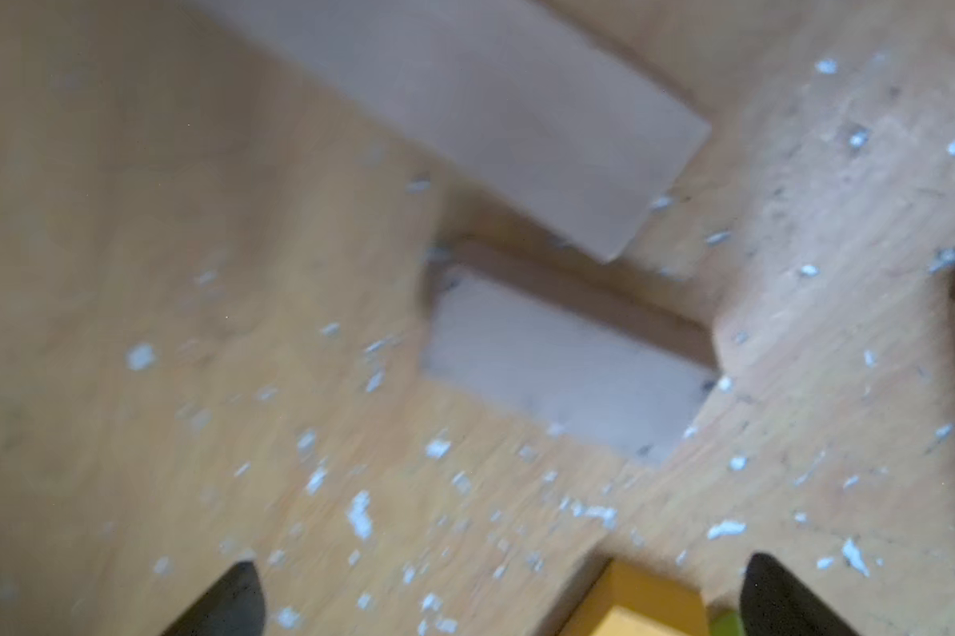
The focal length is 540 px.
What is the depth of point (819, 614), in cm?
7.7
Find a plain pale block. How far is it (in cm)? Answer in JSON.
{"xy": [580, 359], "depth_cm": 11.2}
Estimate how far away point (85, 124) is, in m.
0.123
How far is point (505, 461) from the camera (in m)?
0.146
